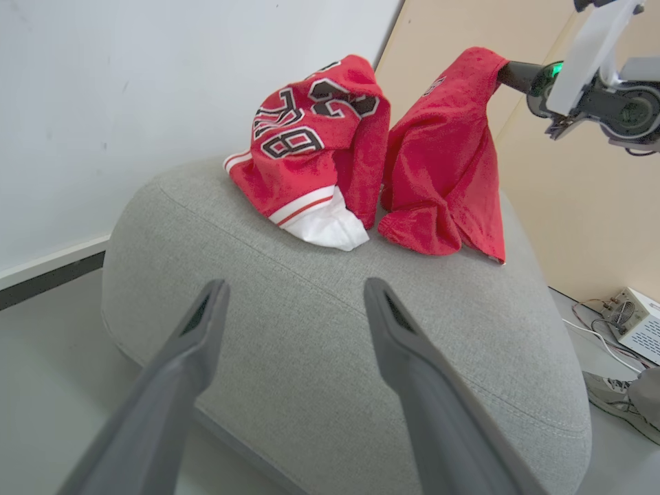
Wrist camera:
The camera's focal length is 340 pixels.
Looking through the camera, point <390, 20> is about 56 inches away.
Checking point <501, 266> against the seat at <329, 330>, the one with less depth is the seat at <329, 330>.
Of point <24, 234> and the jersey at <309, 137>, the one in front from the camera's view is the jersey at <309, 137>.
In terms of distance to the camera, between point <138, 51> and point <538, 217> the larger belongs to point <538, 217>.
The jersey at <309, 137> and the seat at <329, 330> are 7 inches apart.
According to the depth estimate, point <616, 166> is 51 inches from the camera.
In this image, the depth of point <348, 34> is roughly 45 inches.
